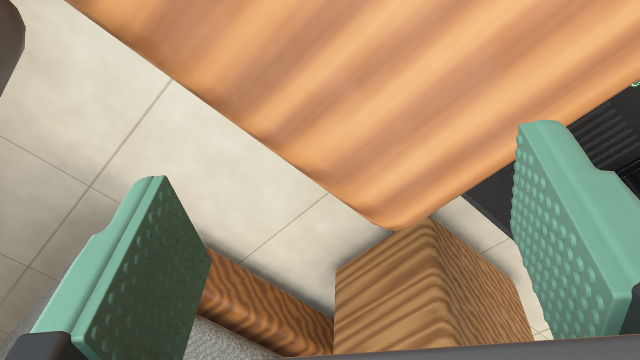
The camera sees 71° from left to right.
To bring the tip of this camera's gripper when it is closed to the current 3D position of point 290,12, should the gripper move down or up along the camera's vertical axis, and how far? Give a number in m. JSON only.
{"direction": "up", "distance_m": 0.103}

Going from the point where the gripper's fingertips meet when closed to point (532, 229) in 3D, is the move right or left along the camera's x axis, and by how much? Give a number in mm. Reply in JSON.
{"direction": "right", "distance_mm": 46}

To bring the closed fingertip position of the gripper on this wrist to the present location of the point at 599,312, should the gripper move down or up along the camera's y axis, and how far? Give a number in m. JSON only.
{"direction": "down", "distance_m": 0.017}

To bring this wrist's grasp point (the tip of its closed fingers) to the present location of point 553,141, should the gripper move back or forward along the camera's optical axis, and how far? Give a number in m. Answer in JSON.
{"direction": "back", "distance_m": 0.029}

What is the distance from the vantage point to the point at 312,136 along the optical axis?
1.029ft

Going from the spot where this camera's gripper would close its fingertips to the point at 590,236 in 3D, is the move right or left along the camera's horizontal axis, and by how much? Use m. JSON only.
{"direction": "right", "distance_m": 0.042}

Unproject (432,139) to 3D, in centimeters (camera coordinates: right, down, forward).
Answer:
(7.8, -2.8, 31.0)

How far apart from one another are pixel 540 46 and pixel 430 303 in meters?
0.978

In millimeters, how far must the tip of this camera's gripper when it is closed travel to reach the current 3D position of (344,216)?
1304

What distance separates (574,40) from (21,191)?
1605 millimetres

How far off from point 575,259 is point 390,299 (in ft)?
4.066

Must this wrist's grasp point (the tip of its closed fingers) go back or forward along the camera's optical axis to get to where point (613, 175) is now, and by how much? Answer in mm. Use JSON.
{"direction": "back", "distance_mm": 40}

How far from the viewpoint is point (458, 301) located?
1177 millimetres

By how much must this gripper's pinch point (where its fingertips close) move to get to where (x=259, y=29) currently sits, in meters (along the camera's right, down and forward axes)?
(-0.043, -0.096, 0.136)

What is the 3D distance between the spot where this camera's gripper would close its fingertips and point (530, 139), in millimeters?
52

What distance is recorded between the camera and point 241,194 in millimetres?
1390

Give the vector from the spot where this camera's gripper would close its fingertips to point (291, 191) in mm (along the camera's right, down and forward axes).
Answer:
(-94, 29, 1241)

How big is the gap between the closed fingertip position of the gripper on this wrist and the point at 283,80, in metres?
0.174

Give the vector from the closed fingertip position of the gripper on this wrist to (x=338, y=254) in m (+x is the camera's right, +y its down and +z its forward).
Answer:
(0.057, 0.250, 1.414)

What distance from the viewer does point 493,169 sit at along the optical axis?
1.078 feet
